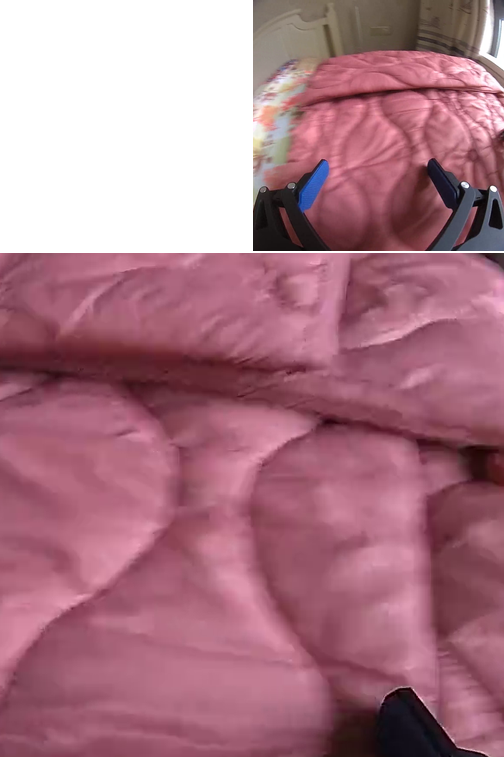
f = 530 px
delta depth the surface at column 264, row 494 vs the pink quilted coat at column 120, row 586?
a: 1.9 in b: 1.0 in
b
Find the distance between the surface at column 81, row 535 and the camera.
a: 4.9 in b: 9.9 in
a
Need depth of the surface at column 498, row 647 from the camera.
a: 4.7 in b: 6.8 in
a
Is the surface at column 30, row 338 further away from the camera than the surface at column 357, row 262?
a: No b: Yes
a
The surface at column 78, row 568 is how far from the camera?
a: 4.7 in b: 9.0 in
a
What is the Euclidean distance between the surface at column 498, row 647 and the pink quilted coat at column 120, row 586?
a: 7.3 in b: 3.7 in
b
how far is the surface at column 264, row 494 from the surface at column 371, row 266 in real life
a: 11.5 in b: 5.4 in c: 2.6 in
b
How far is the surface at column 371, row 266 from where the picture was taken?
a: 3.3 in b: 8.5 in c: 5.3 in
b
